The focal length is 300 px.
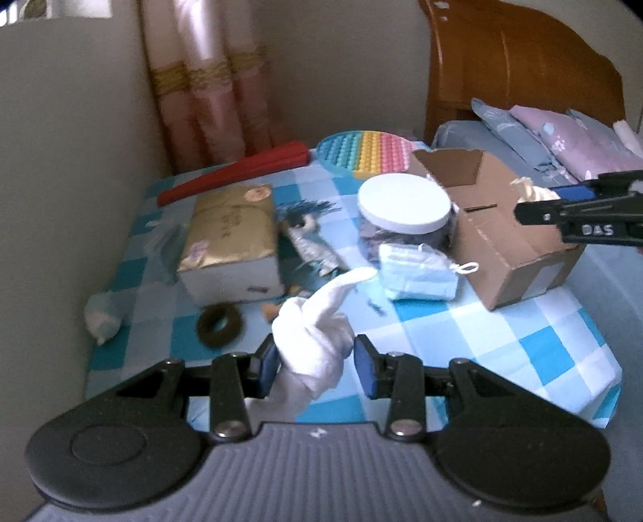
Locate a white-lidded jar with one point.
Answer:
[403,209]

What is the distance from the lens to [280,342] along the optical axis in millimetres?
124

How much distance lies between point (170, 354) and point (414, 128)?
1.307 metres

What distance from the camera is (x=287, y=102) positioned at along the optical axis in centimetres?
104.5

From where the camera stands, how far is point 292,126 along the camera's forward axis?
111.9 centimetres

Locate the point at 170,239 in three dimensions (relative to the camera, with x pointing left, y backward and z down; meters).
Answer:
(0.170, -0.313, -0.033)

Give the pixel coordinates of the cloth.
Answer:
(530, 191)

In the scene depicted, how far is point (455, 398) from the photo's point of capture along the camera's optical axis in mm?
72

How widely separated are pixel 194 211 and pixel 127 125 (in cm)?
27.6

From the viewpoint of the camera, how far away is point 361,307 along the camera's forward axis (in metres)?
0.281

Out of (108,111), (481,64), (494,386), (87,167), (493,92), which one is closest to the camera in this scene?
(494,386)

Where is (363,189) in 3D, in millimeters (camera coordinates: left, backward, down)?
(-46, -301, -81)

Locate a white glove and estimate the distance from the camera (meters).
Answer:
(318, 341), 0.123 meters

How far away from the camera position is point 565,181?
66.8 cm

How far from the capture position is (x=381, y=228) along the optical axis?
10.85 inches

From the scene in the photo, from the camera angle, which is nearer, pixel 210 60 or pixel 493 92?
pixel 210 60

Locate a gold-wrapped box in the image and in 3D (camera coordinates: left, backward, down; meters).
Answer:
(231,241), at (0.080, -0.267, -0.024)

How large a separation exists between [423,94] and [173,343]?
4.214 feet

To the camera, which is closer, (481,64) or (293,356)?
(293,356)

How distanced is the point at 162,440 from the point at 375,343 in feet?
0.728

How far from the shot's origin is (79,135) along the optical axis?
257 mm

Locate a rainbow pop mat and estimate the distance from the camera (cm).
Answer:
(365, 155), 49.0 cm

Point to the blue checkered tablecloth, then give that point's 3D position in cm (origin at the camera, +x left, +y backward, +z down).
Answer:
(502, 353), at (-16.8, -22.9, 7.9)
